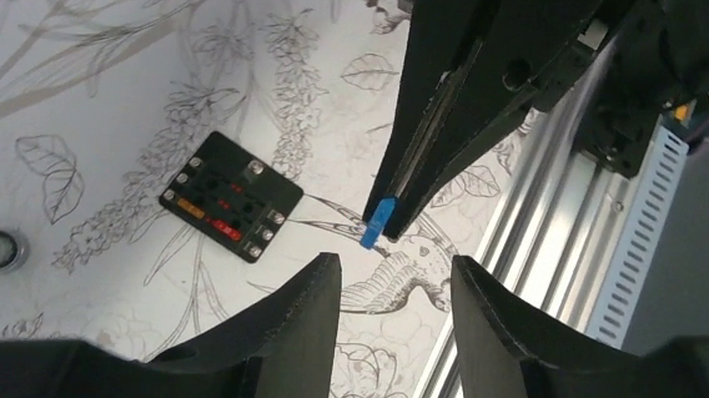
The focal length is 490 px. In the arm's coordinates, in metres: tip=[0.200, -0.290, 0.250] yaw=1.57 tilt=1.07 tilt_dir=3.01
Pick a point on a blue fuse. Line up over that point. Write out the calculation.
Blue fuse: at (387, 206)
Going straight down, the gripper lands at: (317, 281)
Gap right in the image ~ 0.006 m
Gap up in the image ~ 0.021 m
Image right, in the arm's axes = (cos(yaw), sin(yaw)) = (cos(1.57), sin(1.57)) = (0.001, 1.000)
Image up, in the arm's axes = (-sin(yaw), cos(yaw)) = (-1.000, 0.001)
Move = gap right * image right + gap up * image up = 0.006 * (0.001, 1.000) + 0.021 * (-1.000, 0.001) = (-0.021, 0.006) m
Target = tip + move = (0.200, -0.290) + (-0.021, 0.006) = (0.179, -0.284) m
Distance to move = sqrt((-0.021)**2 + 0.006**2) = 0.022 m
Lined up before the move (within 0.02 m)? 0.022 >= 0.02, so no
